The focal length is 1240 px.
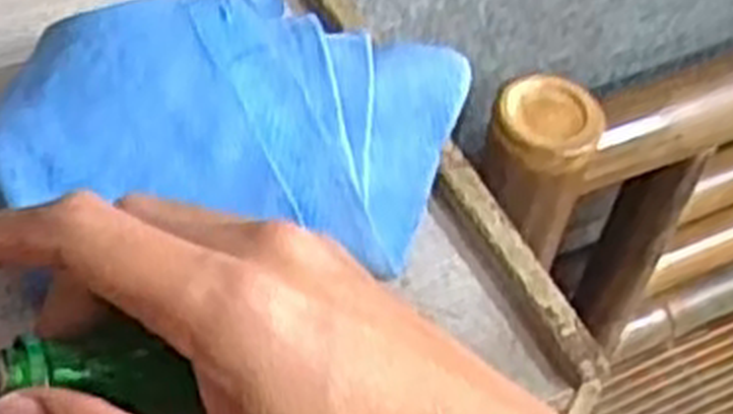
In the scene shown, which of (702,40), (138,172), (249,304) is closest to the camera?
(249,304)

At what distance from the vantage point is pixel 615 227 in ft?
3.15

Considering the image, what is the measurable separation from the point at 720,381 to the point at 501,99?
42.2 centimetres

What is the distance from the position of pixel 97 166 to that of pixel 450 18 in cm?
42.2

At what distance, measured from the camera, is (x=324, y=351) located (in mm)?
306

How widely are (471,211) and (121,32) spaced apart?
5.08 inches

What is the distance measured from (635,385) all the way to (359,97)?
28.67 inches

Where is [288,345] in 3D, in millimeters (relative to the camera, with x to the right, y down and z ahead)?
(-19, 34, 302)

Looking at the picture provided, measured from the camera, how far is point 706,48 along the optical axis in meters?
0.91

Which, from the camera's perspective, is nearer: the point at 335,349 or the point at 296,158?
the point at 335,349

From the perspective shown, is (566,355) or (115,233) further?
(566,355)

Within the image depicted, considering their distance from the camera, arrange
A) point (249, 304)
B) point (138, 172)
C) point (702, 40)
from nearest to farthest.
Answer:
1. point (249, 304)
2. point (138, 172)
3. point (702, 40)

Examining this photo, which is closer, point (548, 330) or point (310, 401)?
point (310, 401)

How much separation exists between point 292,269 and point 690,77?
0.61m

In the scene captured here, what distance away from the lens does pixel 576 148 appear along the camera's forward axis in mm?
761

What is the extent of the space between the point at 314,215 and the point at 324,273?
0.222 ft

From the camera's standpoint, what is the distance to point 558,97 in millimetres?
788

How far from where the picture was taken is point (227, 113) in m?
0.39

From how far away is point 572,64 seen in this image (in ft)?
2.83

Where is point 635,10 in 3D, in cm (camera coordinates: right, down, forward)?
(18.3, -13.3, 84.9)

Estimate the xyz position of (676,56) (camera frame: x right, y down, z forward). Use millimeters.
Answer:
(227, -110, 911)

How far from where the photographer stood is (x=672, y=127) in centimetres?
82.8

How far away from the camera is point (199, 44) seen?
39.0 centimetres
